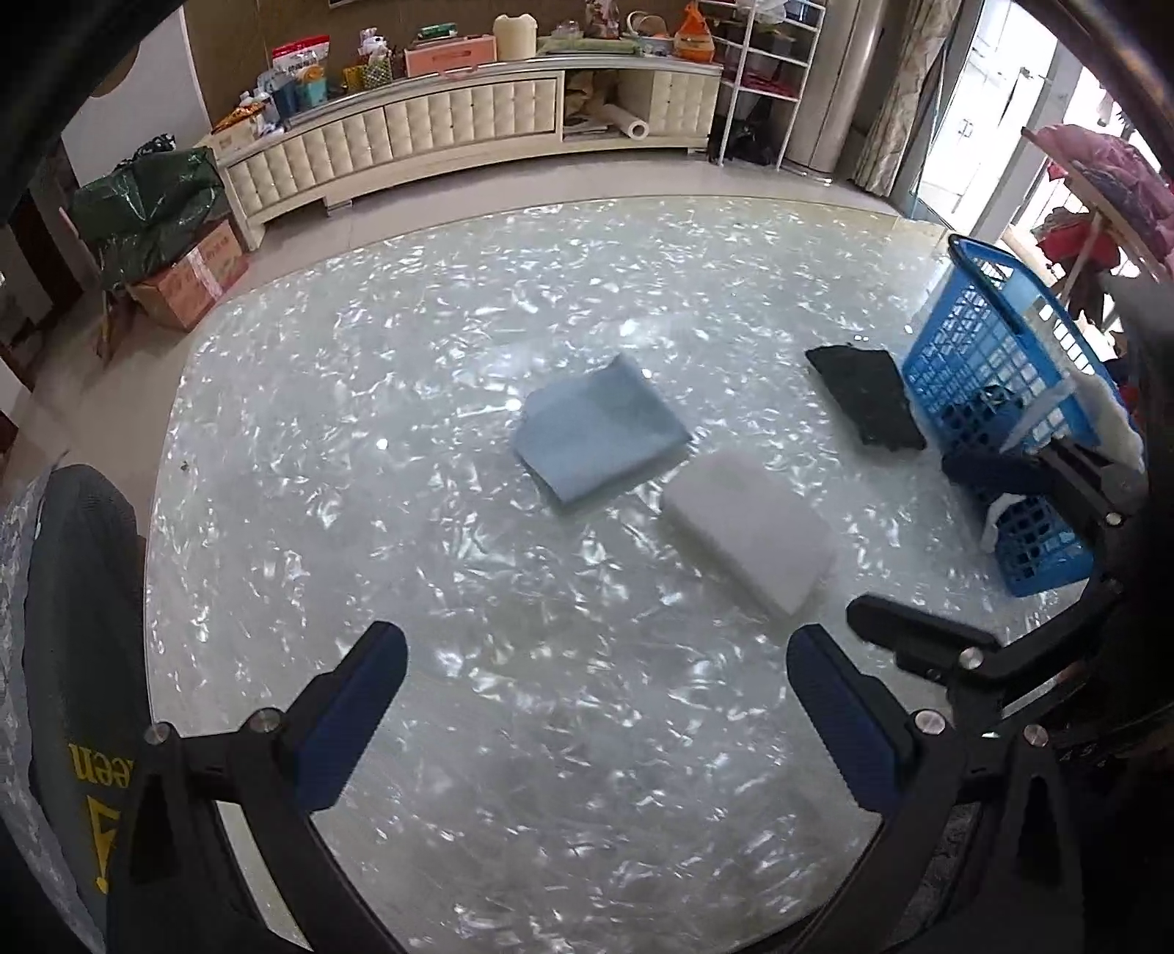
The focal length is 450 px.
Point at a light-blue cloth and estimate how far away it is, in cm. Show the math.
Position in the image: (585, 432)
Opposite edges: (524, 461), (661, 396)
Span in pixels = sqrt((661 - 524)^2 + (461 - 396)^2) = 152 px
Physical span: about 8.7 cm
Depth = focal length * physical span / span in pixels = 450 * 8.7 / 152 = 25.8 cm
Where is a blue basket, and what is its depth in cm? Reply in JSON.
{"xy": [963, 362], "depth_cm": 22.6}
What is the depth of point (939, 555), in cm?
23.6
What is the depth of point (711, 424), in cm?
26.7
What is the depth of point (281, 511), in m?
0.224
